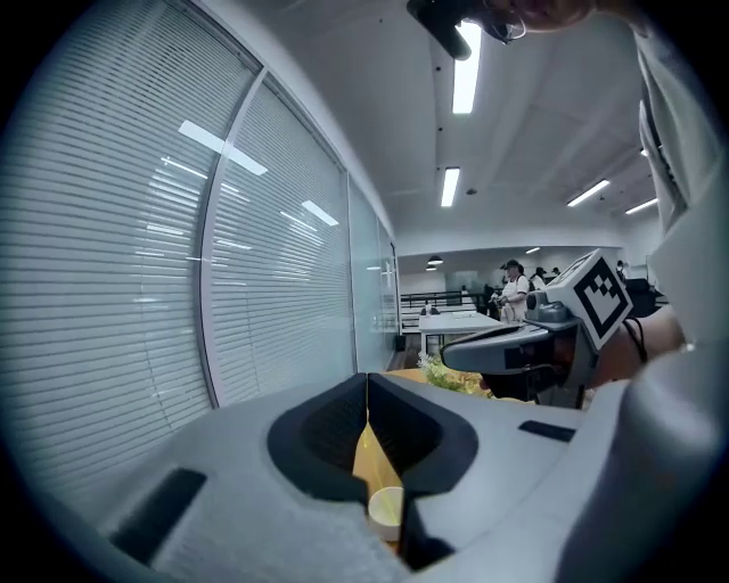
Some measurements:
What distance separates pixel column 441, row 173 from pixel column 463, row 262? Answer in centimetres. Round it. 317 cm
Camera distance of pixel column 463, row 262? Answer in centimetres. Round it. Estimated at 517 cm.
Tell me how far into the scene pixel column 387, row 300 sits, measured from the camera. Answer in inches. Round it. Roughly 109 in.
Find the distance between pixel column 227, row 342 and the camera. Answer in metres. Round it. It's about 0.45 m away.
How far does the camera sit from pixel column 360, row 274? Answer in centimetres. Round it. It's roughly 162 cm from the lens.
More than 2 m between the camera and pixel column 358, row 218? no
